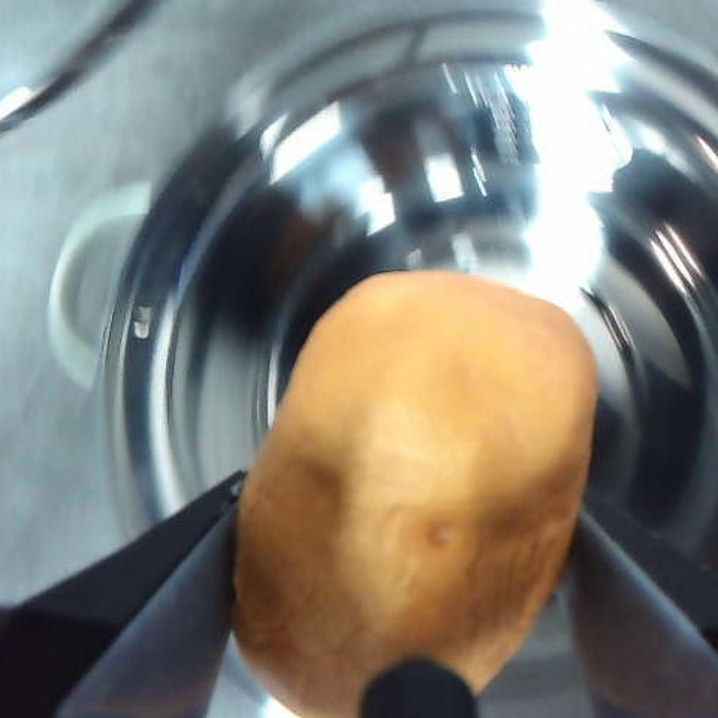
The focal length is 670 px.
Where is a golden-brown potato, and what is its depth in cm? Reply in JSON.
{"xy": [416, 479], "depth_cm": 8.3}
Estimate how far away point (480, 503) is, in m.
0.084
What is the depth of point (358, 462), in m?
0.086
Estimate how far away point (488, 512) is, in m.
0.085
